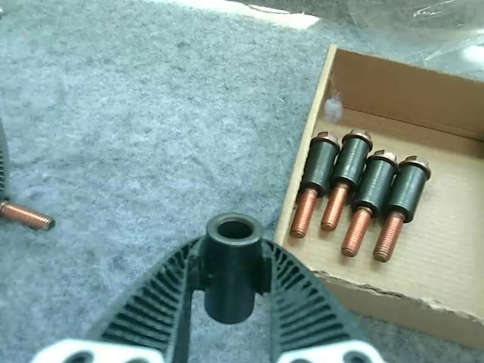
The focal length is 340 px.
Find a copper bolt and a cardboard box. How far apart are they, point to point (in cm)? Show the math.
Copper bolt: at (308, 198), depth: about 20.5 cm
Cardboard box: at (417, 111), depth: about 24.8 cm
Gap in the image plane: about 10.6 cm
Depth gap = 24.8 - 20.5 = 4.3 cm
Distance = sqrt(gap in the image plane^2 + depth gap^2) = sqrt(10.6^2 + 4.3^2) = 11.4 cm
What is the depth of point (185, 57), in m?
0.29
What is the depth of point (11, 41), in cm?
28.4
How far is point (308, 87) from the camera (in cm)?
27.7
